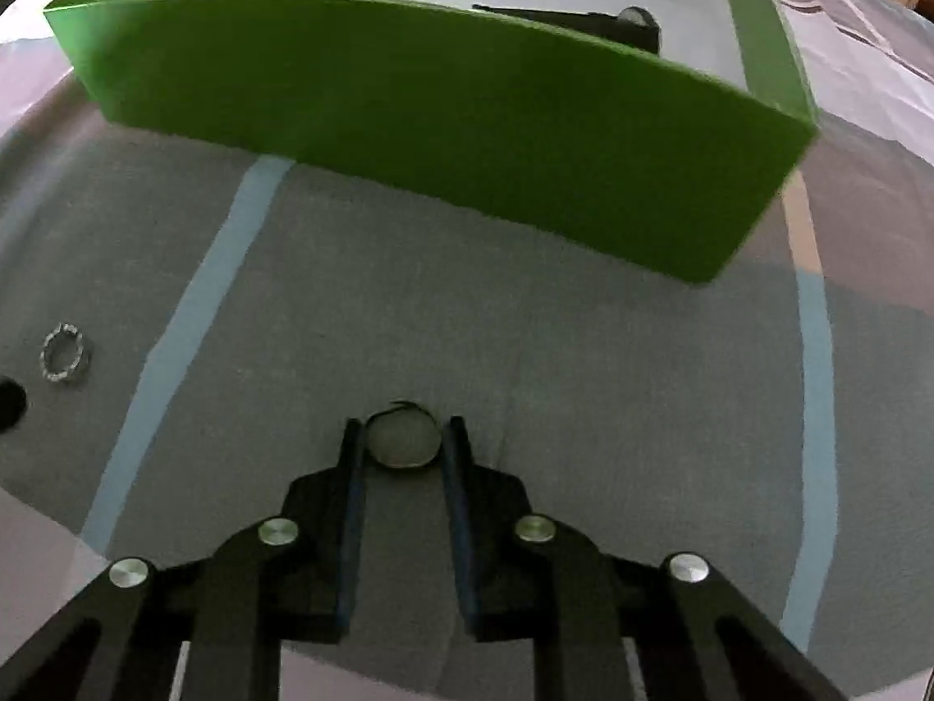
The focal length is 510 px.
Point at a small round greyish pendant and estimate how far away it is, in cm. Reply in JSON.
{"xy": [401, 445], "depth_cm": 12.9}
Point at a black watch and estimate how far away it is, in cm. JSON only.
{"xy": [588, 18], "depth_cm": 18.0}
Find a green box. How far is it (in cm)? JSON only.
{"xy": [415, 100], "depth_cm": 13.1}
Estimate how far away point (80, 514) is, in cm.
12.3
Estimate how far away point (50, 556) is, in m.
0.116
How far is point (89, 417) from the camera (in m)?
0.138
